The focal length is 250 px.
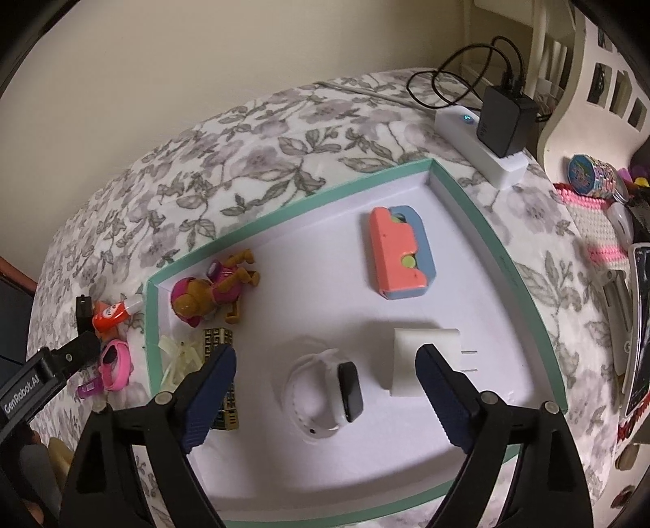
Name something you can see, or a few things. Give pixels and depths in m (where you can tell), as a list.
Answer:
- tray (467, 203): 0.165 m
- white plug (406, 366): 0.129 m
- coral-and-blue case (400, 254): 0.164 m
- white watch (321, 390)

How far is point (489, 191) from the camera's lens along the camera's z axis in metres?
0.193

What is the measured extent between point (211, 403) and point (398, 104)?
37.2cm

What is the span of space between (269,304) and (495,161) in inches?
9.66

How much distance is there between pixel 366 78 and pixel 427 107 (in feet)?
0.472

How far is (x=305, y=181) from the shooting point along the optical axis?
0.783 feet

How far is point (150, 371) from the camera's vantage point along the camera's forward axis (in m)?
0.164

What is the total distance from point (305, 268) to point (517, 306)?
0.550ft

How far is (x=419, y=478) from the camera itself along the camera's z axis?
0.121 meters

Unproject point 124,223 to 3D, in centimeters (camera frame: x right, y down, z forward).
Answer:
(-32.4, -8.9, 30.3)

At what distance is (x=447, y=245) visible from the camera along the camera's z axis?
0.594 ft

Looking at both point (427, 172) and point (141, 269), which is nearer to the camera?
point (427, 172)

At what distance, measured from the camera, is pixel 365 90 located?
0.292 m

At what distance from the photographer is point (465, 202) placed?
6.59 inches

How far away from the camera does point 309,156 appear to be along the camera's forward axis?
253mm

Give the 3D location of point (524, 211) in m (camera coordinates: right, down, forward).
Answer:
(0.196, -0.066, 0.177)

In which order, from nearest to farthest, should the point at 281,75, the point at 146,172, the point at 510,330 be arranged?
the point at 510,330
the point at 281,75
the point at 146,172

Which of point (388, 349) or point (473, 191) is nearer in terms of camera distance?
point (388, 349)
